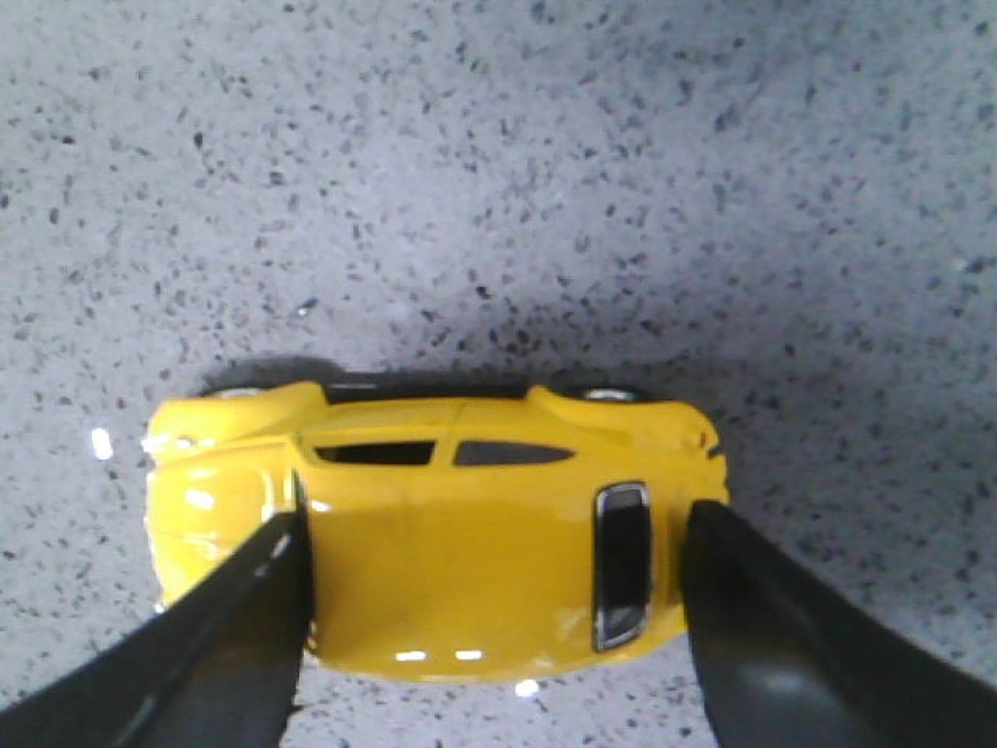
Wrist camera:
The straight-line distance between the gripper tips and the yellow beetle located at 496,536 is 10 millimeters.
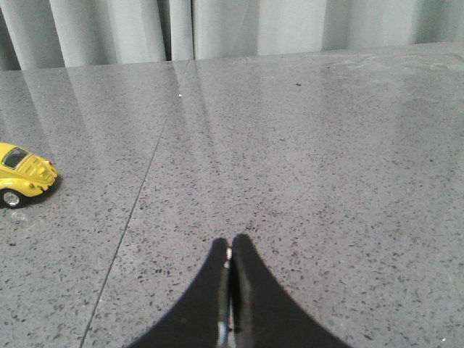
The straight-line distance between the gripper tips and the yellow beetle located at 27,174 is 221 millimeters.
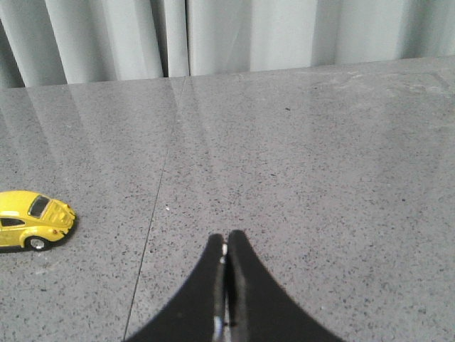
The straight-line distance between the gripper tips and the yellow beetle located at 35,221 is 246 millimeters.
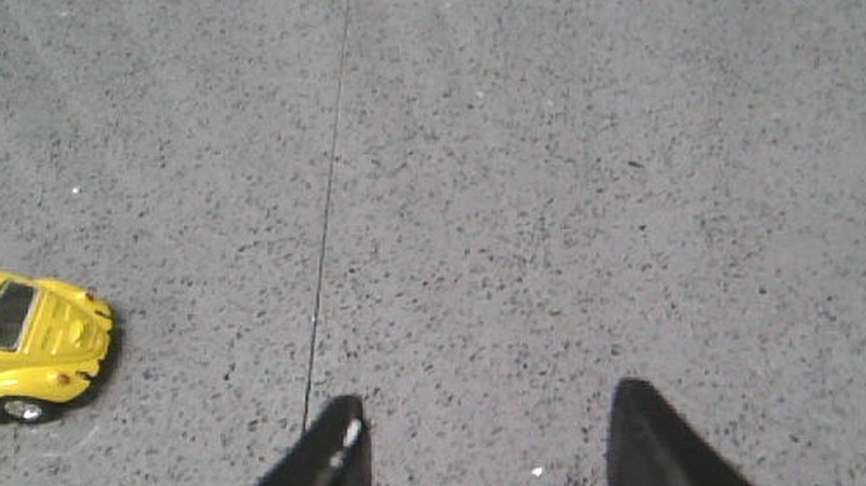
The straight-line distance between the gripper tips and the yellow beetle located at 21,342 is 220 millimeters.
